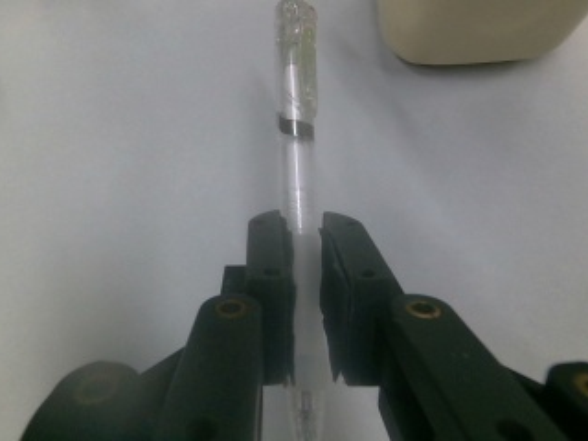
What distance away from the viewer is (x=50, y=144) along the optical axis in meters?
0.18

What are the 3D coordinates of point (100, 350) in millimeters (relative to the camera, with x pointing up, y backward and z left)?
(-49, -146, 74)

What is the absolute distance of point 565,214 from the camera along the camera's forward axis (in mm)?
161

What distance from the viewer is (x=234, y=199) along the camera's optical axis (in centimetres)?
16.8

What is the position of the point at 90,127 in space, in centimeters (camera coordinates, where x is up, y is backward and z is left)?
(4.5, -18.6, 9.8)

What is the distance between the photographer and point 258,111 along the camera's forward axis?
0.18 m

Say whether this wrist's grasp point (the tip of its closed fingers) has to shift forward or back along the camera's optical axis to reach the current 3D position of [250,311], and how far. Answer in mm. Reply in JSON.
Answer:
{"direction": "back", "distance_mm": 45}

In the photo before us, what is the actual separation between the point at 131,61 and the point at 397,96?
0.14m

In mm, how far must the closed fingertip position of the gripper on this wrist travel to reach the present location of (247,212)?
58

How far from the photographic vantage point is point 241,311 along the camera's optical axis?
0.07 meters

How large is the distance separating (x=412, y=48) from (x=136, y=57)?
0.14m

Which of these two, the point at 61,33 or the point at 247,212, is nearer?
the point at 247,212

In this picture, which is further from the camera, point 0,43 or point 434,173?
point 0,43

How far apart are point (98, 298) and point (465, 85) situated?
0.603ft

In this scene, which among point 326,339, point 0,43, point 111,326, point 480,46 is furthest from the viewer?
point 0,43

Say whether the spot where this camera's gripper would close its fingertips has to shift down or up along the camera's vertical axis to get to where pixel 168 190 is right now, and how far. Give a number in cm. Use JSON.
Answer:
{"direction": "up", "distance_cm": 2.0}

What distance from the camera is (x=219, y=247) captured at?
160 millimetres

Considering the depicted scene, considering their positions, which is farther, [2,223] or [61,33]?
[61,33]

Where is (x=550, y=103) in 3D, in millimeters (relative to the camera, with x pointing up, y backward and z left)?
(51, -180, -111)

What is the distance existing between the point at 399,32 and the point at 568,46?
0.08 metres

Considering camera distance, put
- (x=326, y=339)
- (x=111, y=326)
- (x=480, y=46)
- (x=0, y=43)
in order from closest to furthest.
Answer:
(x=326, y=339) < (x=111, y=326) < (x=480, y=46) < (x=0, y=43)

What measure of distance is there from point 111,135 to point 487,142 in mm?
169

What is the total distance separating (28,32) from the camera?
213 mm

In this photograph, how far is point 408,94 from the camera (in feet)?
0.61

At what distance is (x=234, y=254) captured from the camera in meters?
0.16

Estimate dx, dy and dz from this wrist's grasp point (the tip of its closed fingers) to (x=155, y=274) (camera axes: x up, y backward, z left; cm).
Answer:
(-1.5, -4.4, 5.7)

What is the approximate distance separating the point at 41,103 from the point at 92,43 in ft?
0.14
